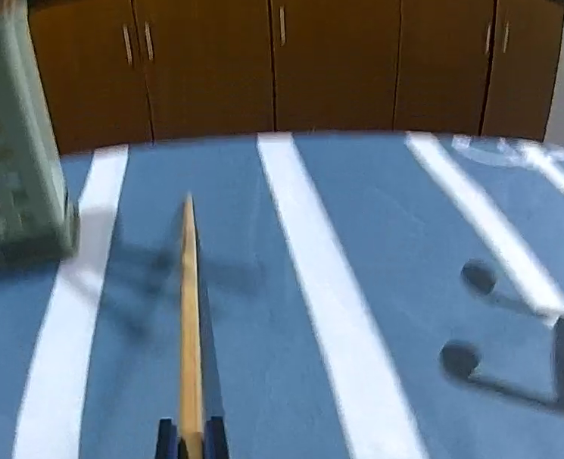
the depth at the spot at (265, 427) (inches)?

6.5 in

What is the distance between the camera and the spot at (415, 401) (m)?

0.177 m

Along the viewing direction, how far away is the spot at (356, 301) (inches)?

8.9 in

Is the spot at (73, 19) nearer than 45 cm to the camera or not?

no

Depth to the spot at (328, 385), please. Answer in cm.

18.2 cm

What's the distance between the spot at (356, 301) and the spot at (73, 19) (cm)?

122.8 cm

